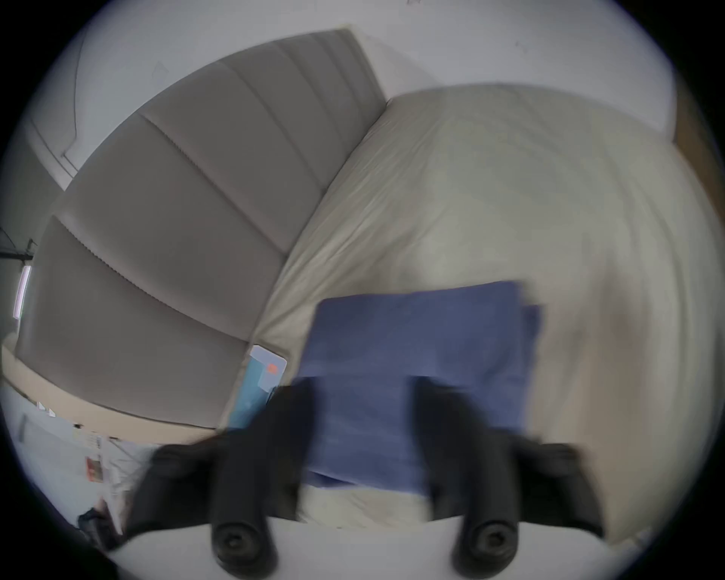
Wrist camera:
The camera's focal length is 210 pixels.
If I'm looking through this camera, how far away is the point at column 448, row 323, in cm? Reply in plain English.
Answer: 19.2cm from the camera.
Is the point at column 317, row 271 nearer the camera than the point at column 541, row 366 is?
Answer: nope
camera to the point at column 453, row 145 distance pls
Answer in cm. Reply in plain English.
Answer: That's 33.5cm.
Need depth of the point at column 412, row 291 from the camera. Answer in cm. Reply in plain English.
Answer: 24.0cm.
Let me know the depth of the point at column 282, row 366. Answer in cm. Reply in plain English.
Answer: Its depth is about 25.2cm.
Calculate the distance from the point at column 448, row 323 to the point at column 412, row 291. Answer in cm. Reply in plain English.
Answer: It comes to 6.1cm.
